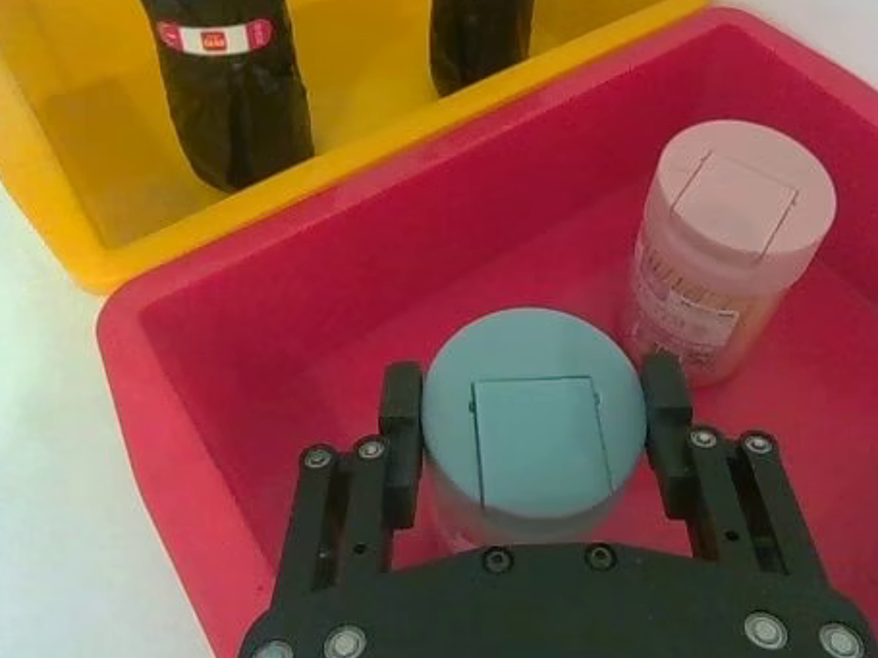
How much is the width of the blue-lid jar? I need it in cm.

I'd estimate 4.6 cm.

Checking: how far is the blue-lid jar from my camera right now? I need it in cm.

I'd say 15.4 cm.

